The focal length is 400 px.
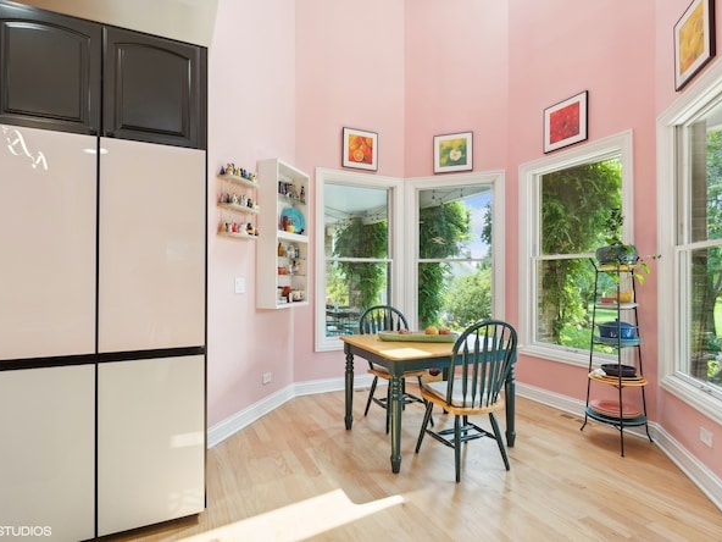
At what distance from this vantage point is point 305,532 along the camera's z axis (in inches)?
75.9

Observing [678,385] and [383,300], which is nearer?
[678,385]

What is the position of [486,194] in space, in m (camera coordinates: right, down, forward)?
(1.38, -0.84, 4.43)

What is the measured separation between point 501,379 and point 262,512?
158 centimetres

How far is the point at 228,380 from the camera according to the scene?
10.1ft

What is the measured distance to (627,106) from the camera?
3.21 meters

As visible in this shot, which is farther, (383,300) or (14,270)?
(383,300)

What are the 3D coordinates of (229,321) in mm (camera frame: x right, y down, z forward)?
(-1035, 399, 3123)

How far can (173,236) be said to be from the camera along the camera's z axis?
1.92 metres

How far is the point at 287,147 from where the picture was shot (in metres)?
3.95

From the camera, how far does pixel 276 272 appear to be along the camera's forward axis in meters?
3.45

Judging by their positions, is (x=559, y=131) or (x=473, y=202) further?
(x=473, y=202)

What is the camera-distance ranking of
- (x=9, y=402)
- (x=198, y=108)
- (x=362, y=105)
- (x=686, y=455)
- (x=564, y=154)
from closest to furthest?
(x=9, y=402) < (x=198, y=108) < (x=686, y=455) < (x=564, y=154) < (x=362, y=105)

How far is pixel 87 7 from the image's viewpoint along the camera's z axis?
228cm

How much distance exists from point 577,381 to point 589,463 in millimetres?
1053

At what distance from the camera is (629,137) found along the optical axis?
3.19m

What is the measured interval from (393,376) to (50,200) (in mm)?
1982

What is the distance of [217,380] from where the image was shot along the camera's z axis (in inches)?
117

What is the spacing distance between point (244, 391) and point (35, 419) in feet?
5.59

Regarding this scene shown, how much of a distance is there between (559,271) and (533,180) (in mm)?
958

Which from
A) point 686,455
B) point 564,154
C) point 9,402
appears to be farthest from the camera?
point 564,154

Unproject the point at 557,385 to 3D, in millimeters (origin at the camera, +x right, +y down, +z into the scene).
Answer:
(1836, 1065, 3758)

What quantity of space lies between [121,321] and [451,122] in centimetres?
388
